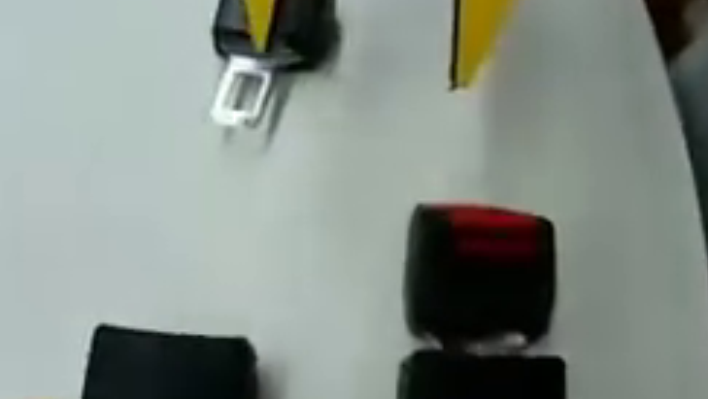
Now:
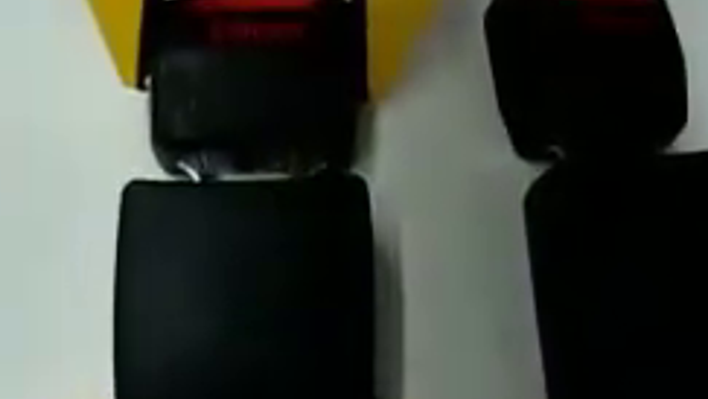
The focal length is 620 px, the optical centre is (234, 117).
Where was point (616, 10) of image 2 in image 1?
[500, 235]
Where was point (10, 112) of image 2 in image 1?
[41, 234]
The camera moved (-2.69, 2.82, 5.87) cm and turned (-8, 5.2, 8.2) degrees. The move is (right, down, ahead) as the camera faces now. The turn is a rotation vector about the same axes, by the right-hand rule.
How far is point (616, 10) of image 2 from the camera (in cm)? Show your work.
Same point in image 1: (500, 235)
Lens distortion: too large to triangulate
Estimated depth ~ 13.9 cm
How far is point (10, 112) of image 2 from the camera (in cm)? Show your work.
Same point in image 1: (41, 234)
Lens distortion: too large to triangulate
Estimated depth ~ 18.0 cm
